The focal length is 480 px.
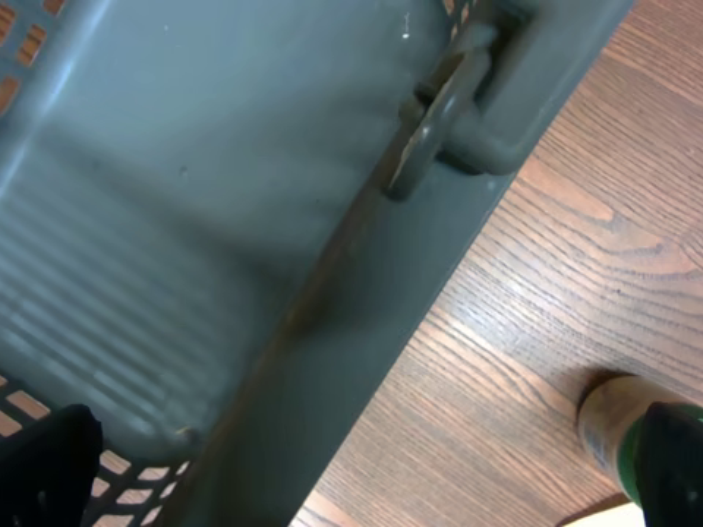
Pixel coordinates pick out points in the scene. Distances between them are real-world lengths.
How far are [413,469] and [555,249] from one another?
185 mm

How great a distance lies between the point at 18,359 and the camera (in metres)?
0.328

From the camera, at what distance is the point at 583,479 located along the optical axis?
1.081 feet

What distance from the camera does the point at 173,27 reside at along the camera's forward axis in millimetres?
311

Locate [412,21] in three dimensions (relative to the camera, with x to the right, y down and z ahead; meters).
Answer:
(0.038, -0.152, 0.298)

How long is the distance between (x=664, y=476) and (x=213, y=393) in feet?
0.938

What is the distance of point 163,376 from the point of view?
326 millimetres

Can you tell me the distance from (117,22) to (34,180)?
121 mm

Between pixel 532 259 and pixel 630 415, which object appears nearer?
pixel 630 415

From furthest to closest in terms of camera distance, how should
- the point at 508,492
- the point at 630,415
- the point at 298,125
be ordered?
the point at 508,492 → the point at 298,125 → the point at 630,415

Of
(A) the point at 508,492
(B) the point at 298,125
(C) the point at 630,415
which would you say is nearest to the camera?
(C) the point at 630,415

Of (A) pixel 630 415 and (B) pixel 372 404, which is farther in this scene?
(B) pixel 372 404

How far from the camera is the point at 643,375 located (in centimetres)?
32.3

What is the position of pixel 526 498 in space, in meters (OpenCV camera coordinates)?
(0.124, 0.167, 0.334)

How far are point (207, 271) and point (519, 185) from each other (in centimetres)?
22.0

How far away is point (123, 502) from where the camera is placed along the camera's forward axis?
0.271 metres

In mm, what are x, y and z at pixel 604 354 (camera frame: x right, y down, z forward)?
(174, 63, 325)

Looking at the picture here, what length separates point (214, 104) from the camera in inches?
12.30

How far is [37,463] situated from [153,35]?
1.018 feet

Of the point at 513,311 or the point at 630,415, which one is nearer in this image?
the point at 630,415

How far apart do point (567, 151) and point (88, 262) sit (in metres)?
0.336

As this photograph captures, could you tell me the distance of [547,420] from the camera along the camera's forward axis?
1.083 ft

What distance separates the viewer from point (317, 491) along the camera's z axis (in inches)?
13.69
